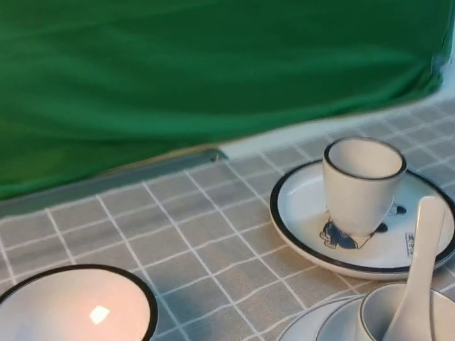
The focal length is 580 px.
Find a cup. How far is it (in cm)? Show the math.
Location: (365, 165)
Edge pixels: (338, 227), (373, 139)
Span in pixels = sqrt((373 - 338)^2 + (227 - 139)^2) = 95 px
Real span ≈ 9.2 cm
Depth = focal length * real span / span in pixels = 580 * 9.2 / 95 = 56.2 cm
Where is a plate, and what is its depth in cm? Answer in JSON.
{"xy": [374, 258], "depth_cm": 53.7}
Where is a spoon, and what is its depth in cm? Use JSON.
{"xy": [408, 327], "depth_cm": 36.9}
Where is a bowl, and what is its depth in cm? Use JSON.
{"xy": [80, 308], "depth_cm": 41.1}
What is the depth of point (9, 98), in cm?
54.5
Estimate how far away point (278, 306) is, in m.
0.479
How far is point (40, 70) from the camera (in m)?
0.553
